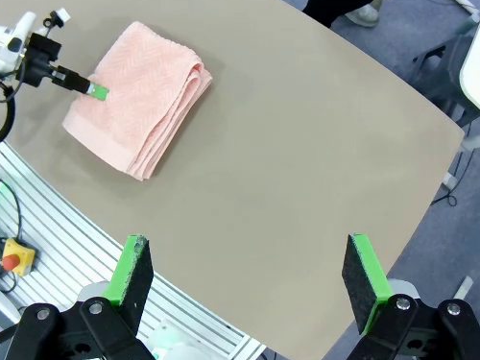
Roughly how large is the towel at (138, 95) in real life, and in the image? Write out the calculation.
Actual size ≈ 25.3 cm
Opposite edges: (99, 158), (173, 42)
Apparent size = √((173 - 99)² + (158 - 42)²) = 138 px
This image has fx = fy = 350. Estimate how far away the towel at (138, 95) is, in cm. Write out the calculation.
Depth = focal length × actual size / apparent size = 350 × 25.3 / 138 = 64.2 cm
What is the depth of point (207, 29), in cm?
68.7
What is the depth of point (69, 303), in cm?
78.2
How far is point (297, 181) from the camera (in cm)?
65.0
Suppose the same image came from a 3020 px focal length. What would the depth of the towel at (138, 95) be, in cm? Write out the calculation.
Depth = focal length × actual size / apparent size = 3020 × 25.3 / 138 = 553.7 cm
